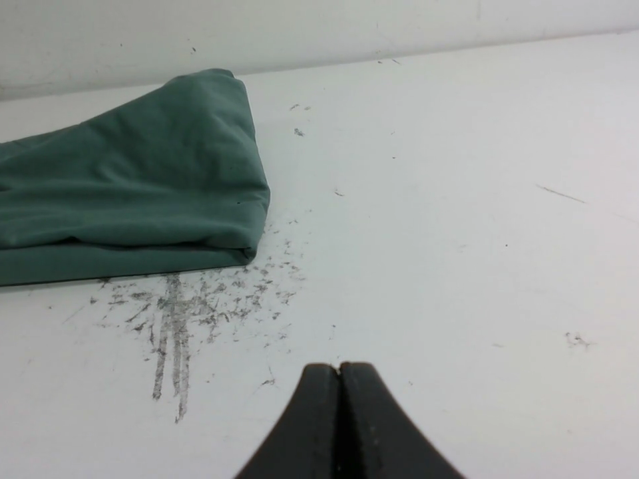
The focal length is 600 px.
Operator: How far does the spot at pixel 480,167 lie from the point of view of this shot?
Robot: 0.479 m.
Operator: Of the spot at pixel 245,289 and the spot at pixel 501,175, is the latter farther from the camera? Answer yes or no.
Robot: Yes.
Operator: At what distance from the camera does the spot at pixel 69,317 appear?
Robot: 0.379 m.
Operator: How far is the spot at pixel 170,42 located from the spot at pixel 245,289?
Robot: 0.464 m.
